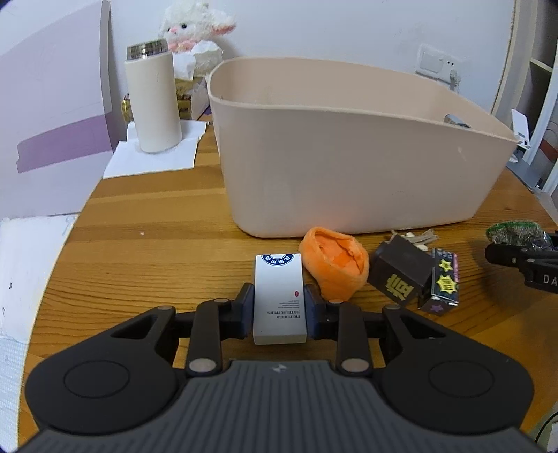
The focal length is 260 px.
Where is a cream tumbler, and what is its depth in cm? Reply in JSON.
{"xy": [148, 65], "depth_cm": 23.8}
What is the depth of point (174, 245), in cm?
21.4
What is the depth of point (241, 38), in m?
0.48
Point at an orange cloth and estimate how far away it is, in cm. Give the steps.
Pixel: (336, 258)
Edge pixels: (316, 226), (355, 292)
Span in pixels = √((355 - 316)² + (292 - 226)²) = 77 px
True span ≈ 5.6 cm
Distance = focal length · true span / span in pixels = 260 · 5.6 / 77 = 18.9 cm
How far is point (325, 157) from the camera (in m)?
0.15
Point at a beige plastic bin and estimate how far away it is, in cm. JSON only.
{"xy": [351, 148], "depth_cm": 15.0}
